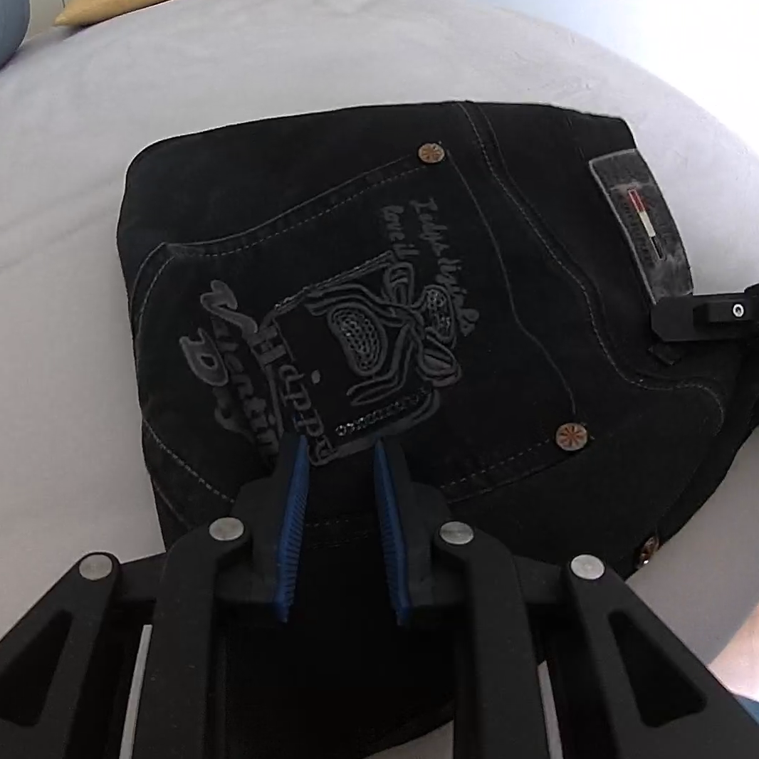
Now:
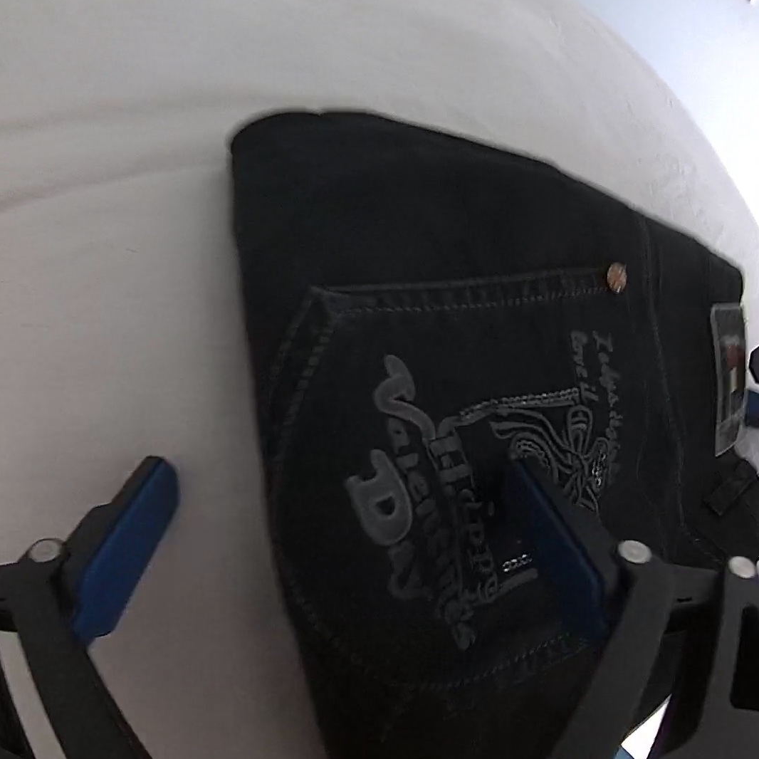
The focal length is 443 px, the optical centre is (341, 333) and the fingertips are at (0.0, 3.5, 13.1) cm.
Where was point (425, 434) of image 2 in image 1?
[245, 331]
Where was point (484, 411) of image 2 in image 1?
[299, 299]
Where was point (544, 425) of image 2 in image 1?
[361, 291]
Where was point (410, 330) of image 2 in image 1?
[231, 265]
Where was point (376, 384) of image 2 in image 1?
[200, 295]
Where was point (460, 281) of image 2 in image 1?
[274, 218]
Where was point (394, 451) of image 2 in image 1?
[216, 338]
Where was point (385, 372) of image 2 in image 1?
[209, 289]
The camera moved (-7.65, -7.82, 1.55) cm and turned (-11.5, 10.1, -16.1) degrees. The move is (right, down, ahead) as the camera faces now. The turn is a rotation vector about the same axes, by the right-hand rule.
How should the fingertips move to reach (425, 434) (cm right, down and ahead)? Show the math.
In image 1: (245, 331)
Lens distortion: small
Corrected for the turn = (245, 331) rotated by (11.5, -10.1, 16.1) degrees = (174, 198)
Disparity in x = 174 − 425 = -251 px
Pixels from centre = 174 − 341 = -167 px
Depth = (focal length × move right − pixels from centre × move ahead) / disparity = (443 × (-7.65) − (-167) × 1.55) / (-251) = (-3388.95 − (-258.85)) / (-251) = -3130.1 / (-251) = 12.5 cm
Right of the camera ≈ 2.4 cm
Down from the camera ≈ 3.0 cm
From the fingertips = (right, down, depth) − fingertips = (2.4, 3.0, 12.5) − (0.0, 3.5, 13.1) = (2.4, -0.5, -0.6) cm
Is that point where the fingertips would close? maybe
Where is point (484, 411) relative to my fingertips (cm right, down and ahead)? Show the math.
In image 1: (299, 299)
Lens distortion: small
Corrected for the turn = (299, 299) rotated by (11.5, -10.1, 16.1) degrees = (241, 183)
Disparity in x = 241 − 484 = -243 px
Pixels from centre = 241 − 341 = -100 px
Depth = (focal length × move right − pixels from centre × move ahead) / disparity = (443 × (-7.65) − (-100) × 1.55) / (-243) = (-3388.95 − (-155)) / (-243) = -3233.95 / (-243) = 13.3 cm
Right of the camera ≈ 4.5 cm
Down from the camera ≈ 2.5 cm
From the fingertips = (right, down, depth) − fingertips = (4.5, 2.5, 13.3) − (0.0, 3.5, 13.1) = (4.5, -1.0, 0.2) cm
Is that point where the fingertips would close? maybe
